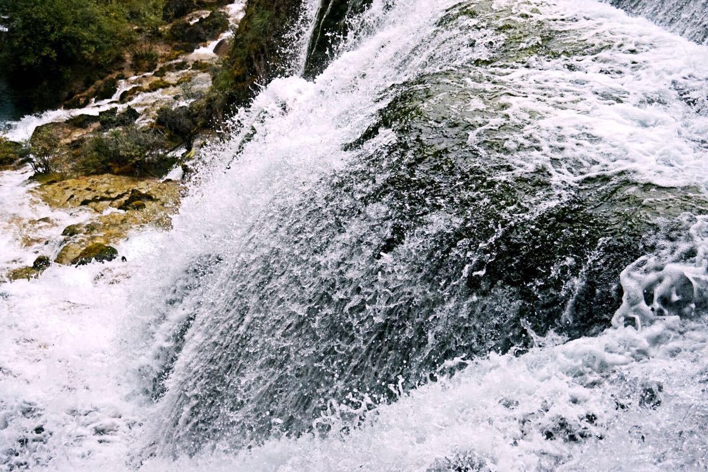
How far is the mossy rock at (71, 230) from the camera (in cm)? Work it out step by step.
Endpoints: (61, 233), (82, 227)
Real size ≈ 35.9 cm
Size in the image = √((82 - 61)² + (233 - 227)²) = 22 px
Focal length ≈ 480 px
Depth = focal length · real size / size in the image = 480 · 35.9 / 22 = 783.3 cm
